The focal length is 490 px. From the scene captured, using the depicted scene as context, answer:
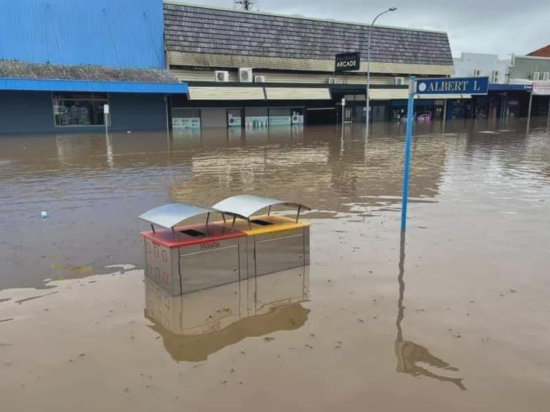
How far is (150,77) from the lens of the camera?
1296 inches

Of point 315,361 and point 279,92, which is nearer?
point 315,361

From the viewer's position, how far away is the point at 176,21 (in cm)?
3542

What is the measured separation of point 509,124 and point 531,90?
468 inches

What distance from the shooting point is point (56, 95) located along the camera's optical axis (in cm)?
3176

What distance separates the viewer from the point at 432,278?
611 centimetres

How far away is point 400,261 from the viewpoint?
265 inches

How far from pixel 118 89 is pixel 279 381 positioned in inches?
1155

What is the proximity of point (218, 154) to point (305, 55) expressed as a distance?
24219 millimetres

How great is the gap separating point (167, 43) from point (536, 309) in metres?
34.0

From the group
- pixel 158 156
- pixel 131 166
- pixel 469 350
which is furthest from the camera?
pixel 158 156

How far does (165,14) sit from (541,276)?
34.2 meters

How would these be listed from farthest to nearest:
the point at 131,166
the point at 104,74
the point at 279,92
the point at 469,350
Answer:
the point at 279,92, the point at 104,74, the point at 131,166, the point at 469,350

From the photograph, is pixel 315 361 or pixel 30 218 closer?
pixel 315 361

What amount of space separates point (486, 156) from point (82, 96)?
83.5 ft

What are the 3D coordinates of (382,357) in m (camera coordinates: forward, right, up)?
(4.26, 0.94, -1.33)

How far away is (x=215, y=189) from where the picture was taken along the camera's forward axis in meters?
12.2

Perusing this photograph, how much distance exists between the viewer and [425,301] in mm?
5415

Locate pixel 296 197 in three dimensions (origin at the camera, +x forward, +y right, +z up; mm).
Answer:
(11117, 497, 187)

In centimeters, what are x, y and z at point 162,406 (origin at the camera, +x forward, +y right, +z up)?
(358, -83, -148)

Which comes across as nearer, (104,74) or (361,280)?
(361,280)

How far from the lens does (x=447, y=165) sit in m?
17.1

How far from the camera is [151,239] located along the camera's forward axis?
5587mm
